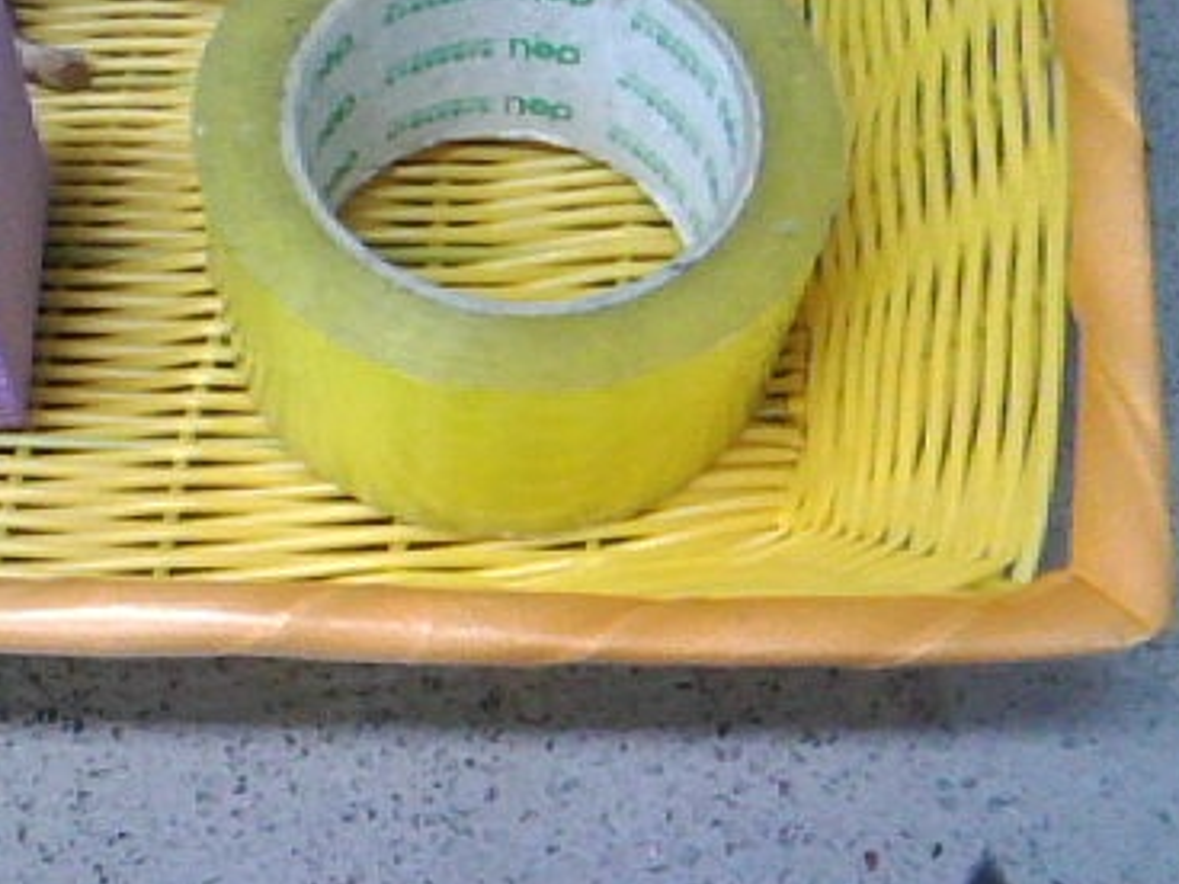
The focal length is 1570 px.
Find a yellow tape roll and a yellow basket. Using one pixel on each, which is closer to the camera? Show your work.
Yellow tape roll: at (581, 20), depth: about 29.9 cm
Yellow basket: at (866, 530), depth: about 27.1 cm
Depths: 27.1 < 29.9
Closer to the camera: yellow basket
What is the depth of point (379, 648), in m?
0.223
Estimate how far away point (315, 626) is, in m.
0.222
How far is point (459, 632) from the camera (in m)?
0.222
